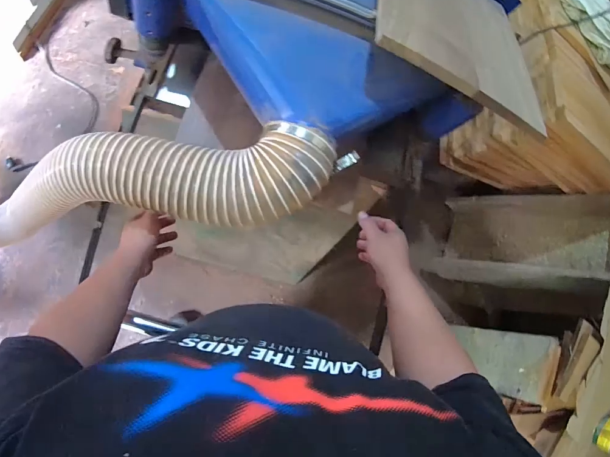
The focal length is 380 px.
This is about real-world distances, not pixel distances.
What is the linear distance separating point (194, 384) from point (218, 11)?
50.2 cm

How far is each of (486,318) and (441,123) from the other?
1.240 metres

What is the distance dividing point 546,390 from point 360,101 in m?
0.962

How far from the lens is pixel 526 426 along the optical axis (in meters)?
0.897

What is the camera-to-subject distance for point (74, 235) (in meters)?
1.250

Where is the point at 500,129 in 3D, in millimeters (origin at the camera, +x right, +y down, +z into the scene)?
(659, -318, 1092)

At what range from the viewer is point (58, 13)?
4.280 ft

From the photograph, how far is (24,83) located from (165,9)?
124.9 cm

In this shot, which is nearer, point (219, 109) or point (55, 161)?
point (55, 161)

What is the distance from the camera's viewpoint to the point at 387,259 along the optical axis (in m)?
0.581

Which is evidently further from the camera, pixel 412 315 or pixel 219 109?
pixel 219 109

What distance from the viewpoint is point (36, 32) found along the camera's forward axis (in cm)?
119.5

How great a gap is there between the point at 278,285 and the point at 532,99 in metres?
1.109

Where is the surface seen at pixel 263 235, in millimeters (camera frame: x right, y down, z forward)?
(-136, 24, 1226)

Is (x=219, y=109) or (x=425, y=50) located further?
(x=219, y=109)

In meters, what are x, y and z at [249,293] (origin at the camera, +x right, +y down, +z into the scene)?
(-0.216, 0.259, 1.455)

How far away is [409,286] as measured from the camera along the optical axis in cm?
53.8

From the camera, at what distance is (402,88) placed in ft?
1.803

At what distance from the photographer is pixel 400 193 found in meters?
1.732

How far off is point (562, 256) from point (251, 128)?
1368 mm

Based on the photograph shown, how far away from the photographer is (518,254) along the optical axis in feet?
4.671
